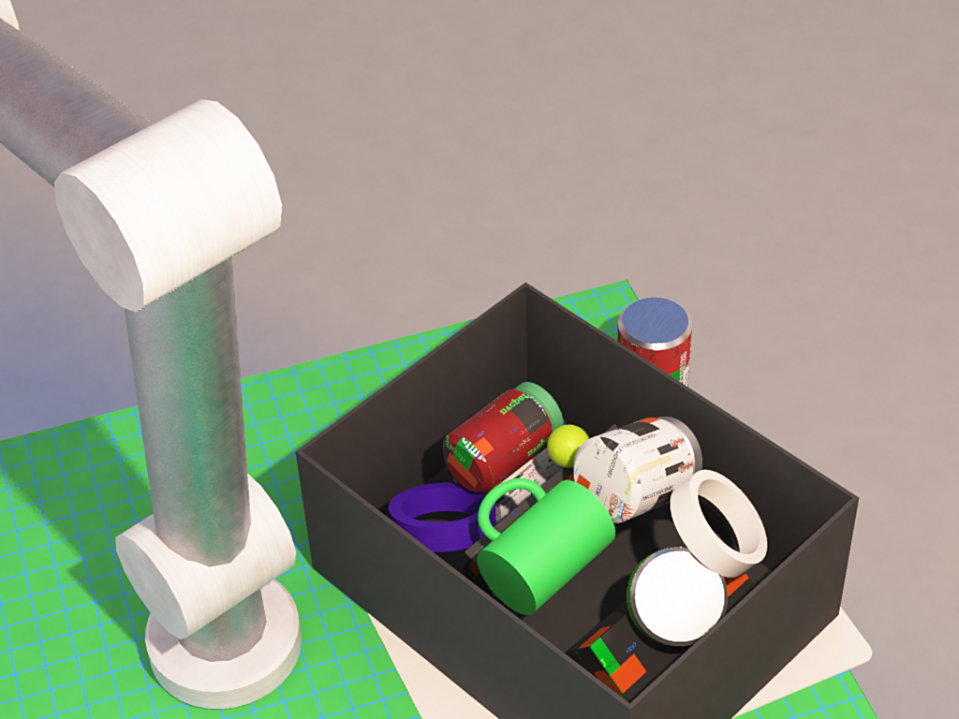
What's the depth of the jar at (501,437) in this frame? Give it in feet.
Answer: ~5.8 feet
Let me know the depth of the surface at (9,237). Give it in feet.
Answer: ~11.0 feet
How far is the mug at (541,542) to the surface at (164,581)? Give it in feet.
Answer: ~1.1 feet
Tell me how far it is between the surface at (889,665) and the jar at (501,437). Give it in feet.
Answer: ~3.7 feet
